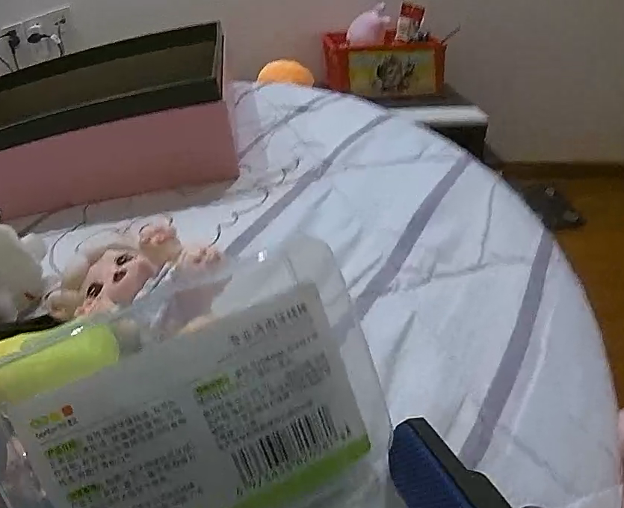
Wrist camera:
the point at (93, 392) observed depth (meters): 0.079
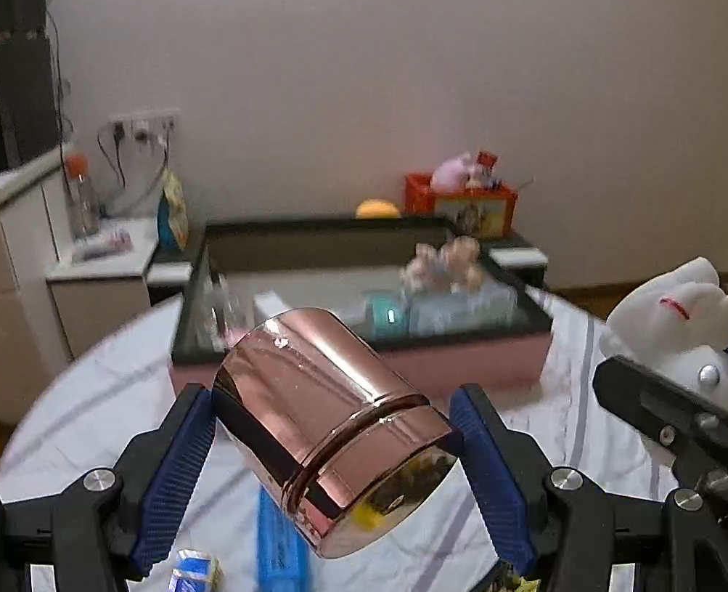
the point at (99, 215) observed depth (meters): 1.269
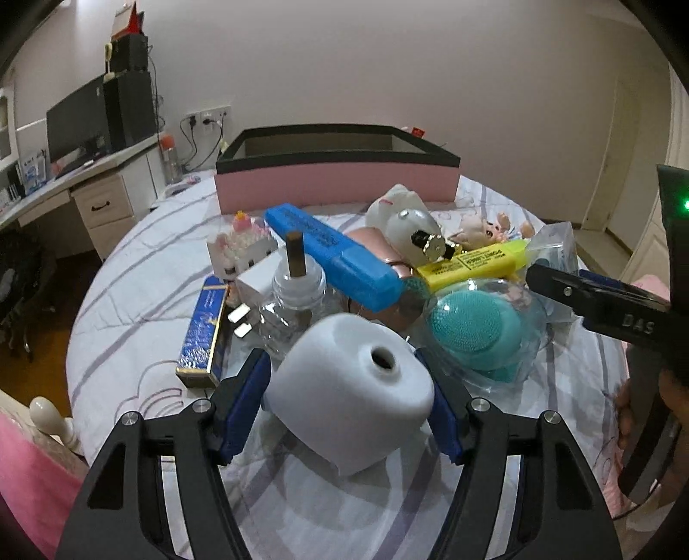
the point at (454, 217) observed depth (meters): 0.265
